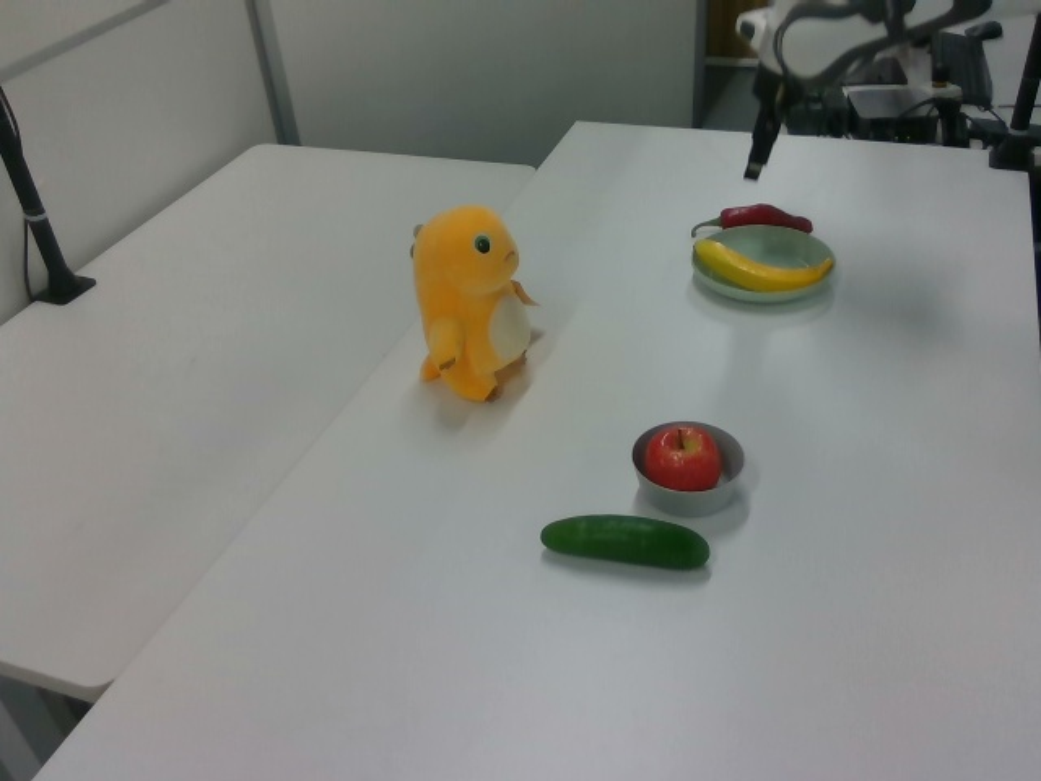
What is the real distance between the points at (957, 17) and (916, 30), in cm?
4.4
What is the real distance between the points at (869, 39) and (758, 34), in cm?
23.8
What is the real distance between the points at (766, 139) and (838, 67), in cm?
21.7
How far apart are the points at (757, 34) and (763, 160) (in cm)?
16.7
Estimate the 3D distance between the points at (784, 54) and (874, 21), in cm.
11.6
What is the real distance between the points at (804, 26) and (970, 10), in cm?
18.5
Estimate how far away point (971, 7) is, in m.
1.02
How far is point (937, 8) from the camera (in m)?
1.04
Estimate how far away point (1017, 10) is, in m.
1.03
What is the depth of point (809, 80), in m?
1.18
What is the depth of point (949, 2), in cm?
102.9
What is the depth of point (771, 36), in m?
1.29
